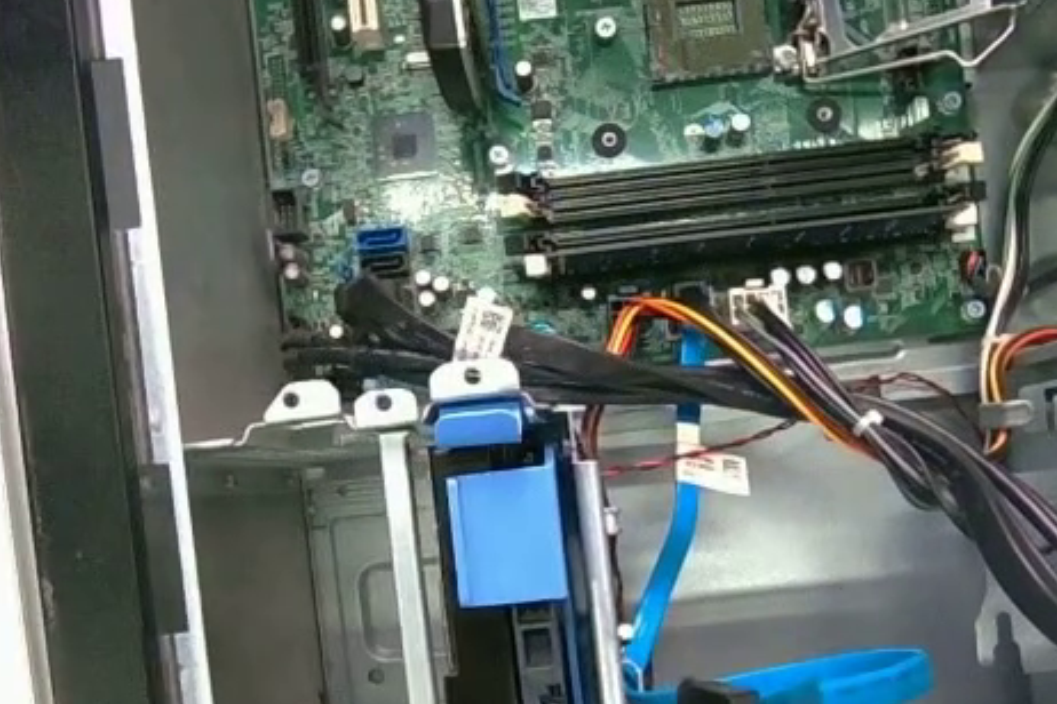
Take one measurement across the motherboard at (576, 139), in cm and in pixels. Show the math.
Physical size ≈ 24.4 cm
Opposite edges: (264, 139), (971, 139)
Size in pixels = 971 - 264 = 707 px
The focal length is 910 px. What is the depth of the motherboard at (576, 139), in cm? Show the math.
Depth = focal length × physical size / size in pixels = 910 × 24.4 / 707 = 31.4 cm
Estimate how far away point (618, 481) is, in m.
0.34
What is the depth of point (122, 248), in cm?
16.9
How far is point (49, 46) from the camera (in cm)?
16.4
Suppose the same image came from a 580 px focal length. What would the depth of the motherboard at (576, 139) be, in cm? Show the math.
Depth = focal length × physical size / size in pixels = 580 × 24.4 / 707 = 20.0 cm
